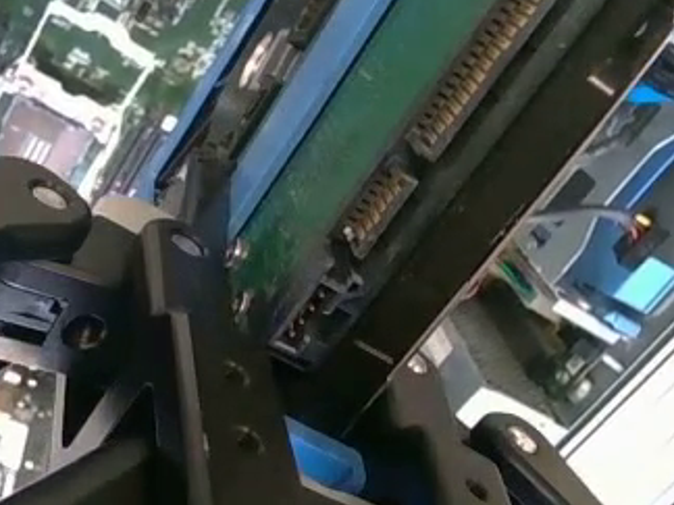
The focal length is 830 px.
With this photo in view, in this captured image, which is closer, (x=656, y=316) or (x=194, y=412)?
(x=194, y=412)

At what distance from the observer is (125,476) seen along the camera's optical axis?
0.263 ft

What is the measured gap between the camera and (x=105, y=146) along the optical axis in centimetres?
48.7

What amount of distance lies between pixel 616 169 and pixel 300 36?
299 millimetres

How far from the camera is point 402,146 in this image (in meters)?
0.11

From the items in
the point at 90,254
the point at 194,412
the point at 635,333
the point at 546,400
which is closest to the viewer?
the point at 194,412

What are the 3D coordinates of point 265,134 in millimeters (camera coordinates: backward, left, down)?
(-148, 13, -21)

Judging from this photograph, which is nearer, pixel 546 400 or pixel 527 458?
pixel 527 458

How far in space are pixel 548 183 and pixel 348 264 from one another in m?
0.03

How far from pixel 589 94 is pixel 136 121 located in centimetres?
41.3

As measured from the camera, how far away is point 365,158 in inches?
4.50

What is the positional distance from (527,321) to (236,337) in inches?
16.99

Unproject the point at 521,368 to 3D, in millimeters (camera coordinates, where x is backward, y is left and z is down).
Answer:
(-490, -104, 67)

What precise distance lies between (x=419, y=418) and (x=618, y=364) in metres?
0.37

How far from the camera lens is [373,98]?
0.12 metres

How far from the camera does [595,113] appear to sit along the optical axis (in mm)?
104

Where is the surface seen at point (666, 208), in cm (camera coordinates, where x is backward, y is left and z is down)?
(-47.1, -17.7, -2.4)

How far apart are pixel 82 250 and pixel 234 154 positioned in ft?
0.18

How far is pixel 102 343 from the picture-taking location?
0.11 meters

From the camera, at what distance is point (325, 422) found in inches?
4.74

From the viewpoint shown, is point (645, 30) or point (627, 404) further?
point (627, 404)

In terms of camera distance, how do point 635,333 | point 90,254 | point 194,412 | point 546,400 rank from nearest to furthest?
point 194,412
point 90,254
point 635,333
point 546,400

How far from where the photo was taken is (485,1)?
0.11m
